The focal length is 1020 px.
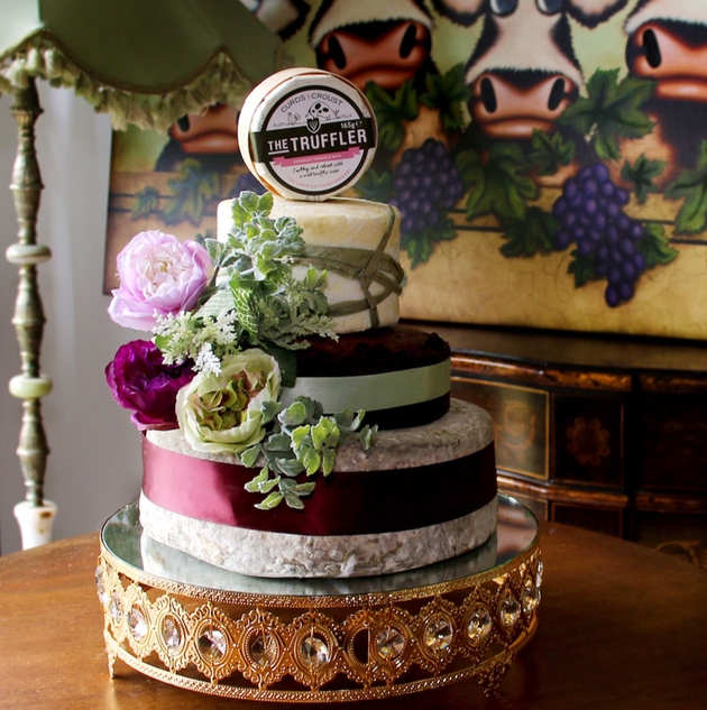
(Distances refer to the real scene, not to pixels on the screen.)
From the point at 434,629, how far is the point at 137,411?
1.18 feet

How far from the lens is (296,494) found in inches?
39.0

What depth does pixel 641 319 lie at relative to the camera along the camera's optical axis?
213cm

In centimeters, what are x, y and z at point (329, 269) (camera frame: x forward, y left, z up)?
(105, 2, 9)

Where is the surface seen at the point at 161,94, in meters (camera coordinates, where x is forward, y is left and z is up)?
(1.91, 0.36, 0.49)

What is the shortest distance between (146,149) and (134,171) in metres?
0.06

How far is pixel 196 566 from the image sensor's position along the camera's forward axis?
3.44 feet

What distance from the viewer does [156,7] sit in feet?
6.07

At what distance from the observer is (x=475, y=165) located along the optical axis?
2.27 meters

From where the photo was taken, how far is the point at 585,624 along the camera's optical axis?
3.84ft

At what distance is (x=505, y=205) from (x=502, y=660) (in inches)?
54.3

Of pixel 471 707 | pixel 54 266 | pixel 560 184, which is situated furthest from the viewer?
pixel 54 266

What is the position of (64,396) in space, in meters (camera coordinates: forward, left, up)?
(2.67, 0.75, -0.11)

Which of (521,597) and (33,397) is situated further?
(33,397)

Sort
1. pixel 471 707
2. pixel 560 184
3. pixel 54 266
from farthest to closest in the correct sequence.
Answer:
1. pixel 54 266
2. pixel 560 184
3. pixel 471 707

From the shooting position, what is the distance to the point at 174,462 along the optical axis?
3.51 ft

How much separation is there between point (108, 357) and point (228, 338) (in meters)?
1.70

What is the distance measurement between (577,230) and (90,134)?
121 cm

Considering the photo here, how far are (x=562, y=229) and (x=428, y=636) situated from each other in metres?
1.37

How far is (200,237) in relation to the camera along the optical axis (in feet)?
8.18

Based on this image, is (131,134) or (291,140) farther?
(131,134)

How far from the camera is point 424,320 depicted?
2365 millimetres
